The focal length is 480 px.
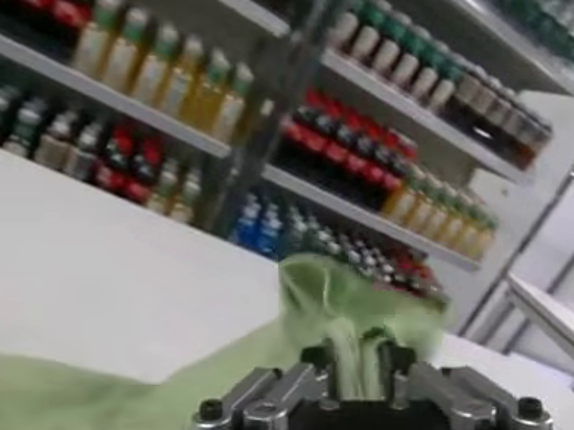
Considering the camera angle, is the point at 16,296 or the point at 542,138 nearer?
the point at 16,296

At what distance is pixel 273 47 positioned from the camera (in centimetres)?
131.8

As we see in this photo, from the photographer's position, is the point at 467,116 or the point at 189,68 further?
the point at 467,116

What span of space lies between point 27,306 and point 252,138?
955 mm

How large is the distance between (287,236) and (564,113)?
3.568 ft

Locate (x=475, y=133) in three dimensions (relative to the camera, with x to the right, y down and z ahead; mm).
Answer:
(617, -265, 1550)

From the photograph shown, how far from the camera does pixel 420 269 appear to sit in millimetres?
1676

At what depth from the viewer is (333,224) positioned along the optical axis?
5.600ft

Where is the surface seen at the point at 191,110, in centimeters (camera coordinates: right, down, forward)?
(-24.8, -27.2, 130.5)

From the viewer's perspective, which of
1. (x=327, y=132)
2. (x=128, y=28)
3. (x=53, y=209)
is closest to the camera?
(x=53, y=209)

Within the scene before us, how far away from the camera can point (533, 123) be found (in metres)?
1.531

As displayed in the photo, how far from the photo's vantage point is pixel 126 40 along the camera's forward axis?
1214mm

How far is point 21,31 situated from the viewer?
3.845 ft

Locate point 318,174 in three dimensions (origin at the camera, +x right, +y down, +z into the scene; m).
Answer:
(0.097, -0.119, 1.451)

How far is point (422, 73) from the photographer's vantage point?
1.409m

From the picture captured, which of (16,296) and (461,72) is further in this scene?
(461,72)

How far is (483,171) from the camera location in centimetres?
185.0

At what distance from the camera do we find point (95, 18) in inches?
46.76

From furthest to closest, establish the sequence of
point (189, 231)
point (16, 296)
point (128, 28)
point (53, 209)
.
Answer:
1. point (128, 28)
2. point (189, 231)
3. point (53, 209)
4. point (16, 296)

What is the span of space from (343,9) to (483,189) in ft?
3.267

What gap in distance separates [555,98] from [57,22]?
5.236 ft

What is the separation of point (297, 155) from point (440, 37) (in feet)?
2.430

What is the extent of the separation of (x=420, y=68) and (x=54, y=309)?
4.294 ft
